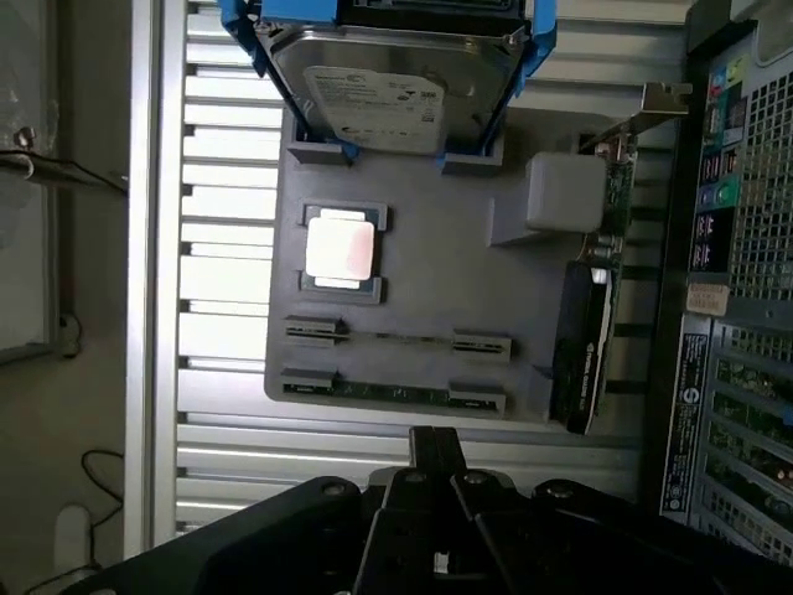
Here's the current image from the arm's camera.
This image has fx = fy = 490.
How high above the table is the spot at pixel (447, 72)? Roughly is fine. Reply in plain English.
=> It's 13 cm up.
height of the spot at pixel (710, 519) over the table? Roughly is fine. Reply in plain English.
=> It's 4 cm up.
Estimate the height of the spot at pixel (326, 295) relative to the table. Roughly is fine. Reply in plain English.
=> Its height is 2 cm.
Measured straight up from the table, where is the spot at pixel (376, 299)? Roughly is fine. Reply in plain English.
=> Its height is 2 cm.
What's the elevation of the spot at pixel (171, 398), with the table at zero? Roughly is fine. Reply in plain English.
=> Its height is 0 cm.
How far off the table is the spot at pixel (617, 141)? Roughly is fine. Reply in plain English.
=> It's 8 cm up.
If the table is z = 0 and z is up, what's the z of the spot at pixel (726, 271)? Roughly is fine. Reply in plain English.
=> Its height is 6 cm.
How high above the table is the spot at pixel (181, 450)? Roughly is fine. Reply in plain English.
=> It's 0 cm up.
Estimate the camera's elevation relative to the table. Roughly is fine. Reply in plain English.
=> It's 33 cm up.
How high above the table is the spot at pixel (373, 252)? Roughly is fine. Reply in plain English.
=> Its height is 2 cm.
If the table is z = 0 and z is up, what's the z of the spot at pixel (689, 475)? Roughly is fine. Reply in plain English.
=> Its height is 2 cm.
